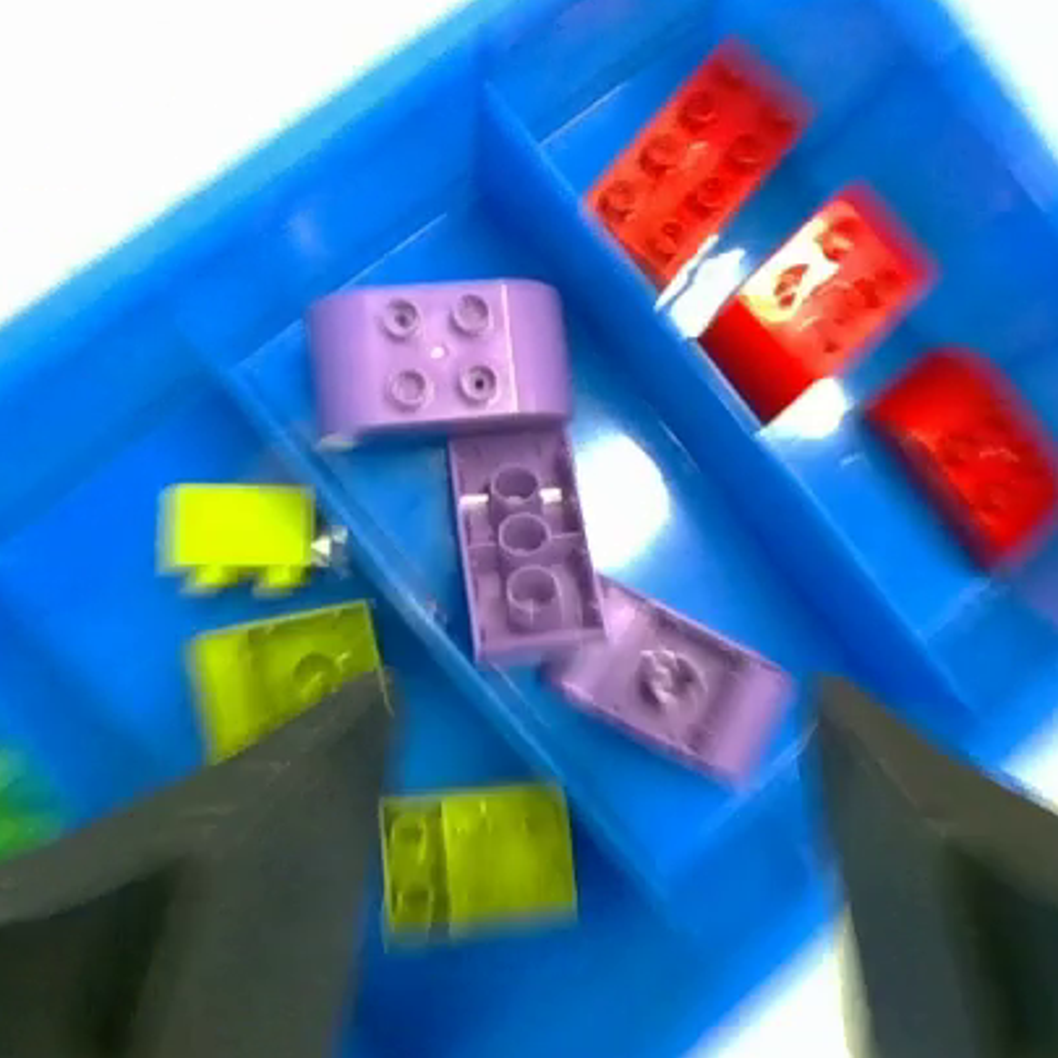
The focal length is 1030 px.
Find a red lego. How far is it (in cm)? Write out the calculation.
Location: (730, 124)
Endpoints: (650, 121), (740, 202)
Apparent size = sqrt((740 - 650)**2 + (202 - 121)**2) = 121 px
Real size ~ 3.1 cm
Distance from the camera = focal length * real size / apparent size = 1030 * 3.1 / 121 = 26.4 cm
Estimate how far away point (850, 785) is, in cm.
11.6
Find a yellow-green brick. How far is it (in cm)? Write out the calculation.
Location: (259, 672)
Endpoints: (198, 699), (379, 658)
Apparent size = sqrt((379 - 198)**2 + (699 - 658)**2) = 186 px
Real size ~ 4.4 cm
Distance from the camera = focal length * real size / apparent size = 1030 * 4.4 / 186 = 24.4 cm
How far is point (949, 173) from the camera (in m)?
0.248
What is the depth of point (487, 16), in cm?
20.0
